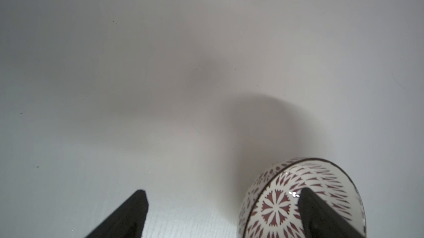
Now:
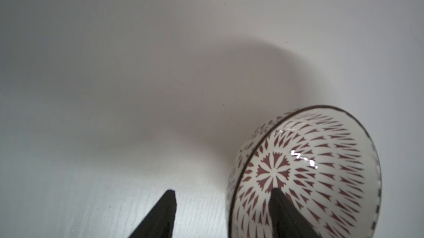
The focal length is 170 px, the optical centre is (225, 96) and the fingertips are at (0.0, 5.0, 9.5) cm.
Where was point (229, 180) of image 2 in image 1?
[240, 218]
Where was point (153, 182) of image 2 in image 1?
[176, 215]
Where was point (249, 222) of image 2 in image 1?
out of view
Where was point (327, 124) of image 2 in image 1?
[318, 169]
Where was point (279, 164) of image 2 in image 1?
[280, 200]
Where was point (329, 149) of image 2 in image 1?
[322, 188]
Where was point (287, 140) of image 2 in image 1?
[287, 180]
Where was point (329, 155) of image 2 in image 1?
[322, 194]
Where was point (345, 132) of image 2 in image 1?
[333, 176]
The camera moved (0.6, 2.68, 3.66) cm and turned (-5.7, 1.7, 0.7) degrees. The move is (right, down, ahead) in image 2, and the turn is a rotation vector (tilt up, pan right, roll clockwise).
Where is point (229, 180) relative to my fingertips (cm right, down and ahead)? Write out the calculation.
In image 1: (240, 218)
Lens distortion: small, but non-square pixels can throw off triangulation
Depth: about 12.3 cm
Right of the camera: about 0.3 cm
Down from the camera: about 5.7 cm
Offset = (right, down, depth) - fingertips = (0.3, 5.7, 12.3) - (0.0, 5.0, 9.5) = (0.3, 0.7, 2.8) cm
Between the fingers? no
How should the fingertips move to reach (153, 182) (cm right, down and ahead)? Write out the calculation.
In image 1: (176, 215)
Lens distortion: small
Corrected for the turn = (176, 215) rotated by (5.7, -1.7, -0.7) degrees = (175, 193)
Disparity in x = 175 - 153 = 22 px
Pixels from centre = 175 - 225 = -50 px
Depth = (focal length * move right - pixels from centre * move ahead) / disparity = (170 * 0.6 - (-50) * 3.66) / 22 = (102 - (-183)) / 22 = 285 / 22 = 13.0 cm
Right of the camera: about -5.5 cm
Down from the camera: about 6.2 cm
Offset = (right, down, depth) - fingertips = (-5.5, 6.2, 13.0) - (0.0, 5.0, 9.5) = (-5.5, 1.2, 3.5) cm
Between the fingers? no
